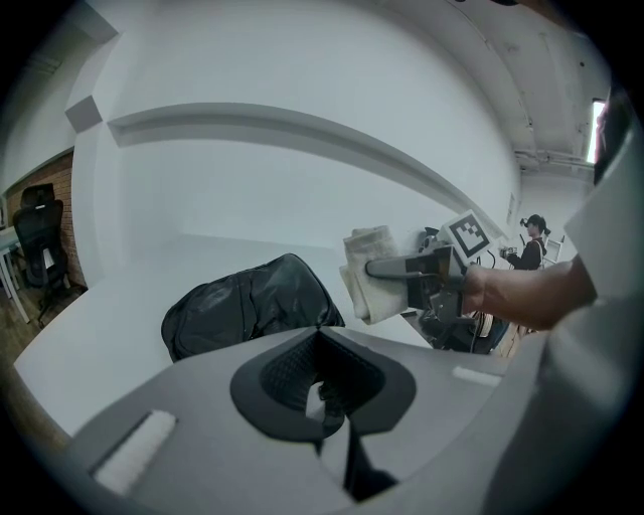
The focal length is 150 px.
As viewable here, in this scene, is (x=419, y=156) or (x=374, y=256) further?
(x=419, y=156)

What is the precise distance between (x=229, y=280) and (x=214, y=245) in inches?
20.10

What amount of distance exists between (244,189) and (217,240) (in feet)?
1.065

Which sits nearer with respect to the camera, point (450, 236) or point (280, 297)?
point (450, 236)

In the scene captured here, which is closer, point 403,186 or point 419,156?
point 419,156

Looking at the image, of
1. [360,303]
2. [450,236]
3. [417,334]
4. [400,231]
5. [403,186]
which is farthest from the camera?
[400,231]

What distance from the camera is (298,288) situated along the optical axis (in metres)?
0.250

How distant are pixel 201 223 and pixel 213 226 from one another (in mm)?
80

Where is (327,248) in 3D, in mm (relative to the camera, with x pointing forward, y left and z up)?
(1006, -50, 46)

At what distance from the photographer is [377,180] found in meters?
0.942

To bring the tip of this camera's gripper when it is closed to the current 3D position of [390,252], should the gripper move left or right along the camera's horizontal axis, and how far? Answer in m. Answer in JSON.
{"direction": "right", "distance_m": 0.105}

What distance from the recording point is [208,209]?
2.466 feet

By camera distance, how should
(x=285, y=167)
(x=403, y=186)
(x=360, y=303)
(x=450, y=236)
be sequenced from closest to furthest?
(x=450, y=236), (x=360, y=303), (x=285, y=167), (x=403, y=186)

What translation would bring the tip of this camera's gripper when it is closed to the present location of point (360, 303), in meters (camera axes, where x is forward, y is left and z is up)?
(0.120, -0.056, -0.022)

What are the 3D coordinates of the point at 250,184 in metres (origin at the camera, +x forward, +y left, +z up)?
(0.768, 0.394, 0.403)

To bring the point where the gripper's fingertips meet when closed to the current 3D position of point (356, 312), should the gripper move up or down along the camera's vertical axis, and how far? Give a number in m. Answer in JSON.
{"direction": "down", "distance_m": 0.036}

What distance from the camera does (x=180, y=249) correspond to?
55.4cm

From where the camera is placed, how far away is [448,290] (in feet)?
0.566

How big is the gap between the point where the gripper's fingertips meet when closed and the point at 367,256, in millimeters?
154

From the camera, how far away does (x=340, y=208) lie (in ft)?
3.120

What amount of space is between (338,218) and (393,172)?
21.31 inches

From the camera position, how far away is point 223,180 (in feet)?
2.362

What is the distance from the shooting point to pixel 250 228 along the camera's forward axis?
857 millimetres

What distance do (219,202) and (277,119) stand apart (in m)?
0.570

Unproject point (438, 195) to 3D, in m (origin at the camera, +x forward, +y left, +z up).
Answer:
(1.114, -1.063, 0.543)

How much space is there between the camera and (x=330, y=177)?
2.842ft

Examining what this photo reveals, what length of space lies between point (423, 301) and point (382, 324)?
0.212m
